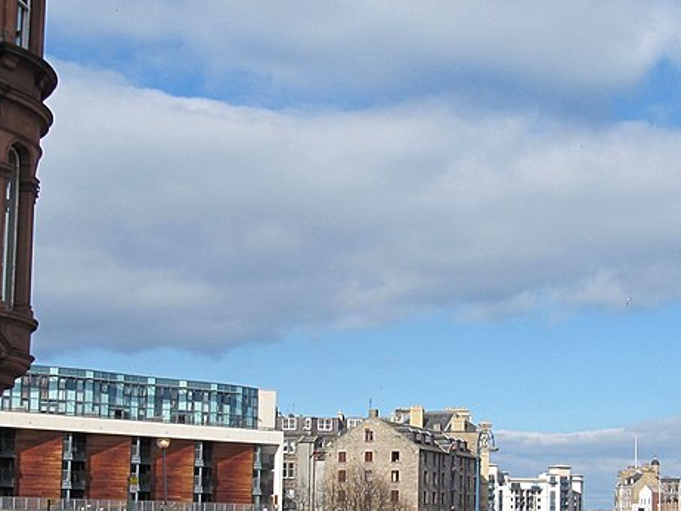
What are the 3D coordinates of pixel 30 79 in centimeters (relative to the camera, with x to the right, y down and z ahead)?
(-587, -334, 2636)

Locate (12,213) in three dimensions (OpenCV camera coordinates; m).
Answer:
(-6.26, -0.80, 26.60)

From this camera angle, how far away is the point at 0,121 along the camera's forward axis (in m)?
25.4

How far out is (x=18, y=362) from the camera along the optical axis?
2614cm

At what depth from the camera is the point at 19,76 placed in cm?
2605

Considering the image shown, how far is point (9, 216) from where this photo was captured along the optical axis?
26542mm

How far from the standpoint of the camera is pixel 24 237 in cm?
2673

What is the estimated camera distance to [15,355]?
25.9m

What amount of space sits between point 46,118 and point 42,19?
2.03 meters

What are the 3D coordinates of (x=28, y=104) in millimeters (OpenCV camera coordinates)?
(-5849, -2842, 26130)

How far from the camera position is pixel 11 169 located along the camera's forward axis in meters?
26.3

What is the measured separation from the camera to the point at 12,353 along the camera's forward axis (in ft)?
84.4

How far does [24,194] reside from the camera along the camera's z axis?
26770 millimetres
